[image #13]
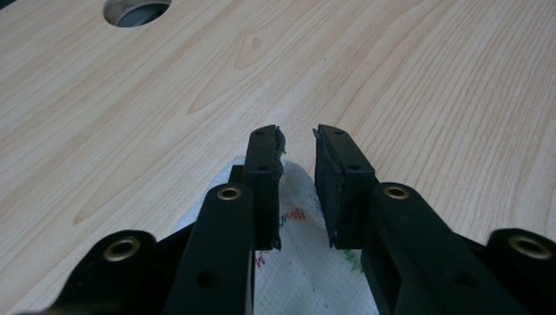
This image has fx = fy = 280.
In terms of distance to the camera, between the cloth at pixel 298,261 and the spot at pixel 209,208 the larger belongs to the cloth at pixel 298,261.
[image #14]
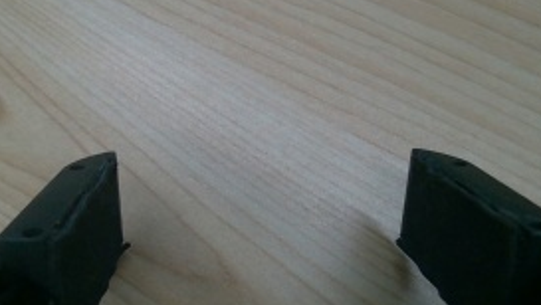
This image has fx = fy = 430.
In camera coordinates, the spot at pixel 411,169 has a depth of 9.4 cm.
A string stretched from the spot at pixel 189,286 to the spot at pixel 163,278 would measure 0.6 cm.
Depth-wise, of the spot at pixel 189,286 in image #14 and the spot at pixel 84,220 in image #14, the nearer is the spot at pixel 84,220 in image #14.
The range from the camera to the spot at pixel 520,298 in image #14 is 6.9 cm.
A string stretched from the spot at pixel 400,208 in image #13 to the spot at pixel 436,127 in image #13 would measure 9.6 cm.
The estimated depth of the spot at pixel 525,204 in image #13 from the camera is 12.4 cm.
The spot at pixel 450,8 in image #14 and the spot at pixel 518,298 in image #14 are 11.9 cm apart.
